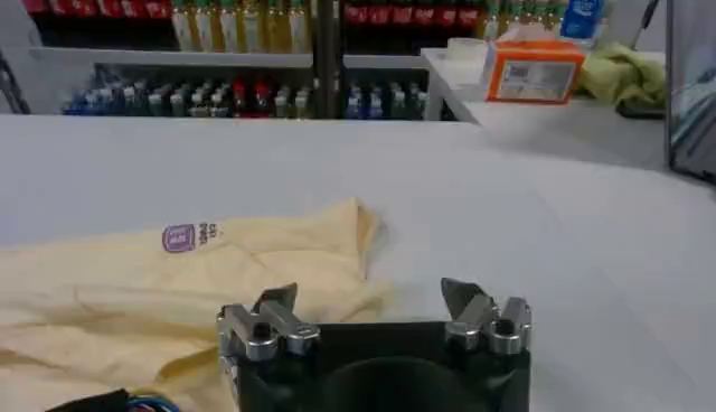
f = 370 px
1. Please tell me the depth of the spot at pixel <92, 37> as seen from the camera. (Unit: cm)
117.9
2. Need depth of the shirt at <225, 280> from the camera. (Unit: cm)
28.5
3. How far is the small purple label at <179, 237> from me, looking through this camera, in cm?
32.4
4. Of the two, the spot at pixel <46, 87> and the spot at pixel <424, 213>, which is closest to the camera?
spot at pixel <424, 213>
